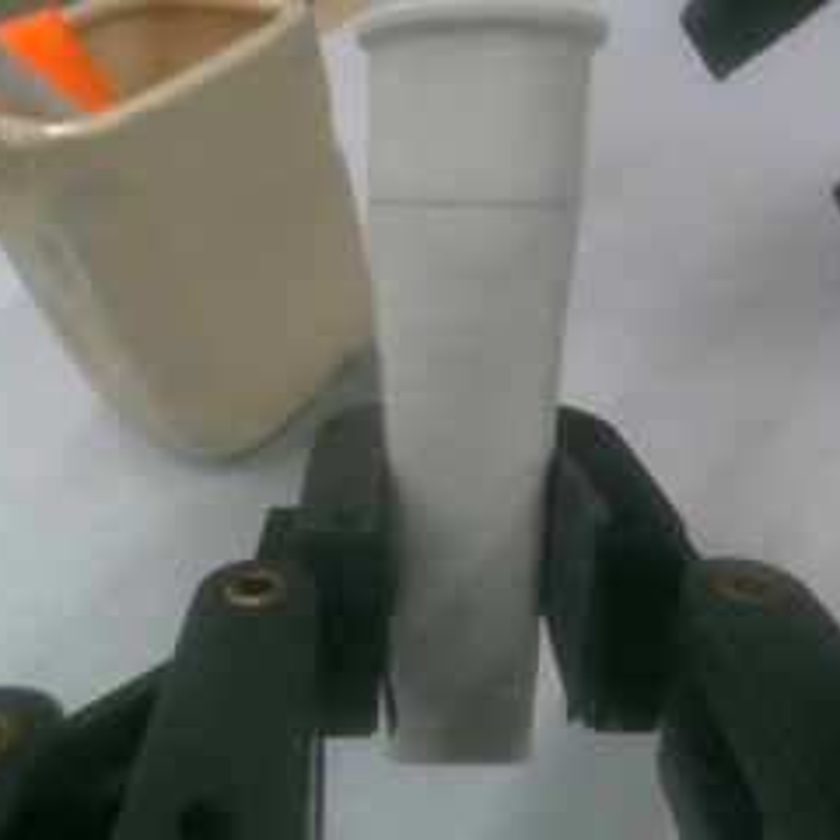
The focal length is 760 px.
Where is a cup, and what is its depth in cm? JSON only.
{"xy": [166, 204], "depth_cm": 16.6}
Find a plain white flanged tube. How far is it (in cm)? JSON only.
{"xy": [481, 64], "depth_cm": 7.9}
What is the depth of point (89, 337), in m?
0.202
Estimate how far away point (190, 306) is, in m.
0.185
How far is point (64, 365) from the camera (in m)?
0.277
